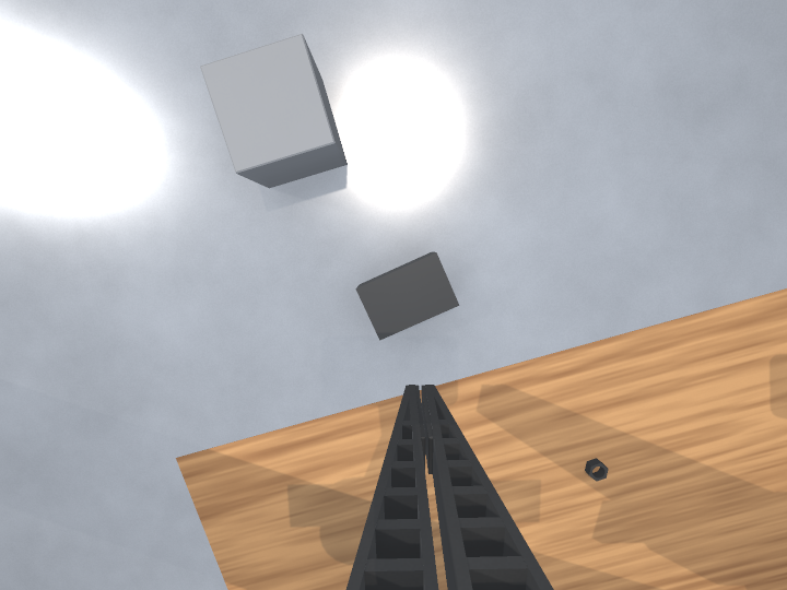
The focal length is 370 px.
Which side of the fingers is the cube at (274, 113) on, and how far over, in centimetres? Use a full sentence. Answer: In the left-right direction, the cube at (274, 113) is displaced from the claw by 5.8 centimetres to the left.
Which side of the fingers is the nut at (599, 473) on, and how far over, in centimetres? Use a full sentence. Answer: The lateral offset of the nut at (599, 473) from the gripper fingertips is 10.3 centimetres to the right.
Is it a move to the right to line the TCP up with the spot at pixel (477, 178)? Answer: Yep
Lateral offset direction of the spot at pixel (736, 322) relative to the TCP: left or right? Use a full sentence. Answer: Relative to my fingers, the spot at pixel (736, 322) is on my right.
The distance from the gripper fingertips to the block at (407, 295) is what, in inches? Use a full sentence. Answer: Right now, the block at (407, 295) is 1.9 inches from the gripper tips.
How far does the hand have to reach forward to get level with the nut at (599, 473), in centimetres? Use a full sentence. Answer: The approach depth from the fingertips to the nut at (599, 473) is about 2.5 centimetres.
